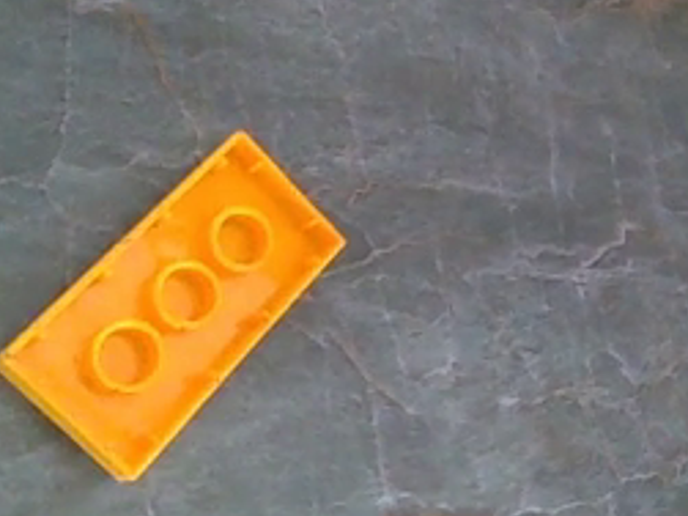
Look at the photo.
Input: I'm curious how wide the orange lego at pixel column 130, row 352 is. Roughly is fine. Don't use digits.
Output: Three centimetres.
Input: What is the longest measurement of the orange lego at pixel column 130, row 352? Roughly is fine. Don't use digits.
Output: Six centimetres.
